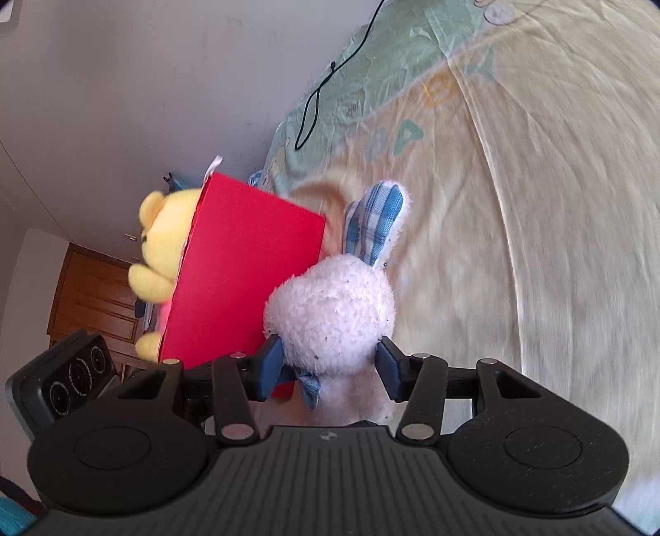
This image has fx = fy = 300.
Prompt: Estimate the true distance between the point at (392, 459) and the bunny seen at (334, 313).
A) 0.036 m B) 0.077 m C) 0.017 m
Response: B)

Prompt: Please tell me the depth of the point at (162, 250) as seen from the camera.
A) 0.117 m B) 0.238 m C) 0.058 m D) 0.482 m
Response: B)

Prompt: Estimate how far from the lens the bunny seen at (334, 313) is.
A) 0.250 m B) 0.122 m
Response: B)

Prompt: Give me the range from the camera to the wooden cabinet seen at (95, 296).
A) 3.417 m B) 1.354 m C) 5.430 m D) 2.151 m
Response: D)

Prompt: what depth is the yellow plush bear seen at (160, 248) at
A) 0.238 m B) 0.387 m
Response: A)

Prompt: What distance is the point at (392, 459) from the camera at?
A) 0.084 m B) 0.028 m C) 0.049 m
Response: C)

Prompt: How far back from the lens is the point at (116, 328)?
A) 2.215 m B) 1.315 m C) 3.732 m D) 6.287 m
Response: A)

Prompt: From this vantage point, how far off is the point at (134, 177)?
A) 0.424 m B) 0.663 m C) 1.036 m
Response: C)

